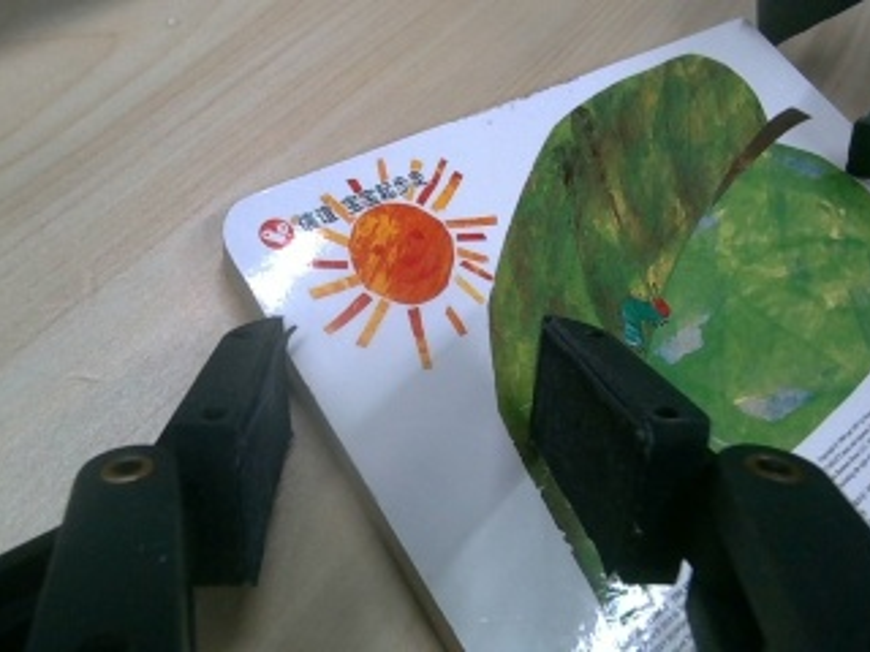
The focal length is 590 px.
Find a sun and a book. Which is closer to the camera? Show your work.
Sun: pixel (411, 259), depth ≈ 10.6 cm
Book: pixel (640, 205), depth ≈ 13.2 cm
Comparison: 10.6 < 13.2
Closer to the camera: sun
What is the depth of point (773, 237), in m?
0.137
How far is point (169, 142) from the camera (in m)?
0.131
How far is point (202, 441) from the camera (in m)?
0.068
